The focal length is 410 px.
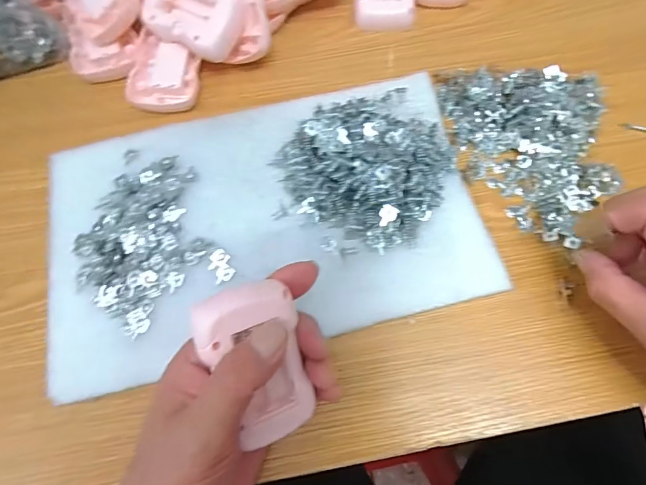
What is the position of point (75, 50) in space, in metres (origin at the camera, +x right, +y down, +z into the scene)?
(-0.209, -0.163, 0.347)

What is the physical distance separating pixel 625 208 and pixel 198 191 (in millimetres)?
274

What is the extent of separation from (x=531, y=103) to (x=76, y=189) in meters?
0.354

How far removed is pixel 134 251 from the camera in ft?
0.958

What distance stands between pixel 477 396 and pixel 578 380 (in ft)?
0.227

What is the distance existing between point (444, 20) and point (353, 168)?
7.59 inches

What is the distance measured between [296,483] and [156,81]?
389 millimetres

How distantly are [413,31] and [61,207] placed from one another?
1.059 ft

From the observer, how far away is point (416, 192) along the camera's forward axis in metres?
0.284

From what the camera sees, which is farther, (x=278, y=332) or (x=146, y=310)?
(x=146, y=310)

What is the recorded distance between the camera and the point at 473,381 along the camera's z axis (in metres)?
0.267

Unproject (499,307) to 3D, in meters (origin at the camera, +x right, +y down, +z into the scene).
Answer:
(0.122, 0.045, 0.278)

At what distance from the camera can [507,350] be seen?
270 mm

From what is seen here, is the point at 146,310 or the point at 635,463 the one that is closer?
the point at 146,310

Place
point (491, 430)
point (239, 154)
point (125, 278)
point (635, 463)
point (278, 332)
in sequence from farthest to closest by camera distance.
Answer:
point (635, 463), point (239, 154), point (125, 278), point (491, 430), point (278, 332)

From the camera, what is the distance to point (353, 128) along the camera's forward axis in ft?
0.978

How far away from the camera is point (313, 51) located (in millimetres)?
359

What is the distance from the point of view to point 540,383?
0.264 m

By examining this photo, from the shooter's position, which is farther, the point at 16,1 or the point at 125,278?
the point at 16,1

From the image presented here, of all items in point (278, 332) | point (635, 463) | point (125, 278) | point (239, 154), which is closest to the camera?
point (278, 332)

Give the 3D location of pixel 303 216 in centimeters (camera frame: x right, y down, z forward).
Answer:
(-1.4, -2.0, 29.6)

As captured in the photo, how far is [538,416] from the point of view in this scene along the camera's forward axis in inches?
10.21

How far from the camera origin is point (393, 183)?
0.275m
